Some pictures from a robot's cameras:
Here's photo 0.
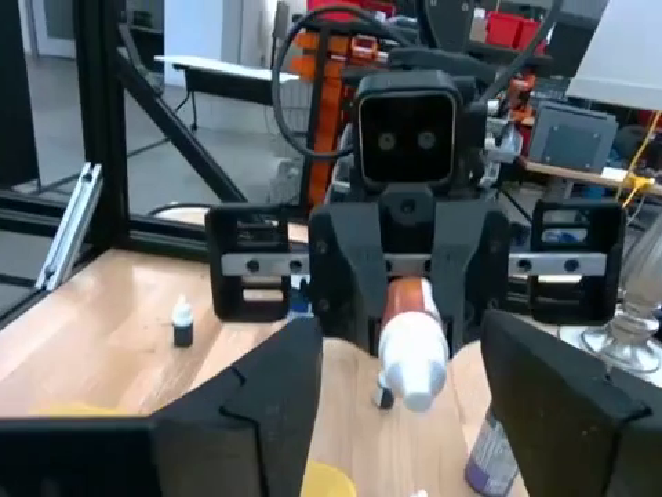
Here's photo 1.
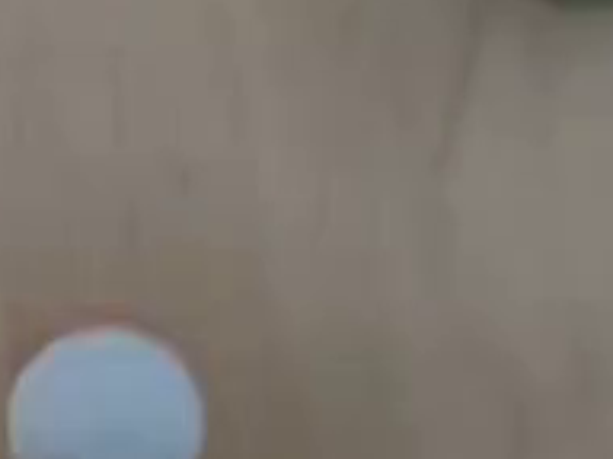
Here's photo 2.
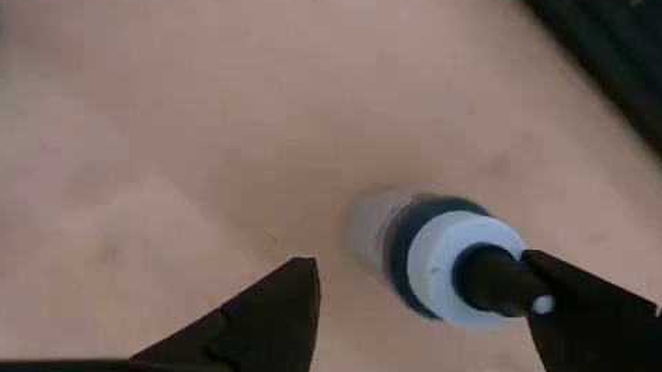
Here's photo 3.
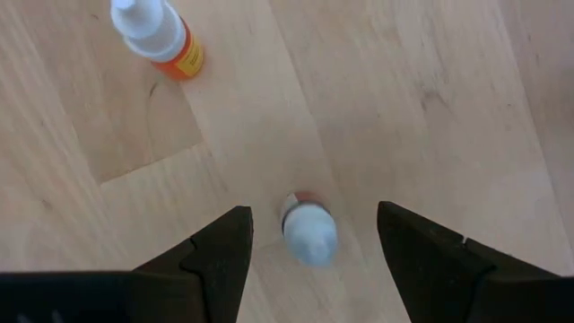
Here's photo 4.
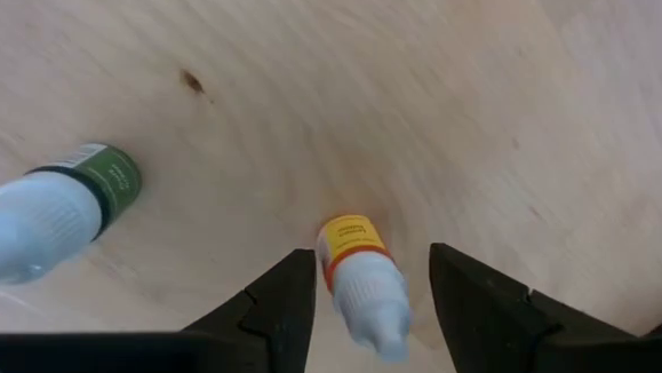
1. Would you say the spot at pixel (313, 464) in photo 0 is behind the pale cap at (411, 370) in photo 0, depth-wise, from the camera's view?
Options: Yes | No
Yes
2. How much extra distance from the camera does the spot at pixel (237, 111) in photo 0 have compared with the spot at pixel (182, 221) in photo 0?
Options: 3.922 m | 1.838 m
3.922 m
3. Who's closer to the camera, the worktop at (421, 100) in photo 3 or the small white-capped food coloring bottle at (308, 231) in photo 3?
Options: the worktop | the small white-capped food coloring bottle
the small white-capped food coloring bottle
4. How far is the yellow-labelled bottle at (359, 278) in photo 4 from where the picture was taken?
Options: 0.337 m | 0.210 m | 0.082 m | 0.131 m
0.082 m
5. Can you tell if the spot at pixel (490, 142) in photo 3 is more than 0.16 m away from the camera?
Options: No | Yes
No
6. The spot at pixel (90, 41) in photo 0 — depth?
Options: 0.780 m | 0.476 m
0.476 m
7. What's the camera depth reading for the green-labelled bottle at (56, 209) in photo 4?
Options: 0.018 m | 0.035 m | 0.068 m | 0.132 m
0.068 m
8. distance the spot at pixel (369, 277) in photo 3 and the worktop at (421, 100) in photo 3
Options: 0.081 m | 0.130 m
0.081 m
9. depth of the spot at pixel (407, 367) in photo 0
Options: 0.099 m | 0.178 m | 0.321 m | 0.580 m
0.099 m
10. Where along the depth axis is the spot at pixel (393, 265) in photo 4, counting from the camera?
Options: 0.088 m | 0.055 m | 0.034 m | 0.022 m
0.088 m
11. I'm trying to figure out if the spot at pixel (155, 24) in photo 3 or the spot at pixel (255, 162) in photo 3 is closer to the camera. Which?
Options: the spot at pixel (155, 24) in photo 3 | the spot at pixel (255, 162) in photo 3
the spot at pixel (155, 24) in photo 3
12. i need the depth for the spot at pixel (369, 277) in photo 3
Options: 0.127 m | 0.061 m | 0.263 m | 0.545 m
0.127 m
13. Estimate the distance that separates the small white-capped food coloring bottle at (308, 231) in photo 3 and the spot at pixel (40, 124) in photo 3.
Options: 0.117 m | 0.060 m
0.117 m
